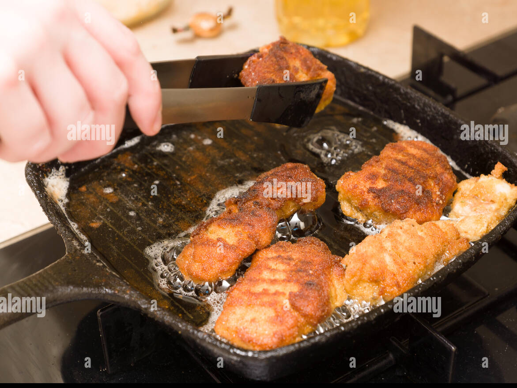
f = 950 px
From the viewpoint of this photo, the pan rim at pixel (339, 329) is 47.7 centimetres away.
The spot at pixel (135, 157) is farther from the camera than the spot at pixel (205, 238) by 8.9 centimetres.
The distance from the camera to the spot at pixel (325, 124) is 66.7 centimetres.
Of the browned crispy nugget at pixel (249, 222) and the spot at pixel (458, 74), the camera is closer to the browned crispy nugget at pixel (249, 222).
The pan rim at pixel (339, 329) and the browned crispy nugget at pixel (249, 222) are 10.7 centimetres apart.
The spot at pixel (458, 74) and the spot at pixel (135, 157) sit about 28.0 centimetres from each other.
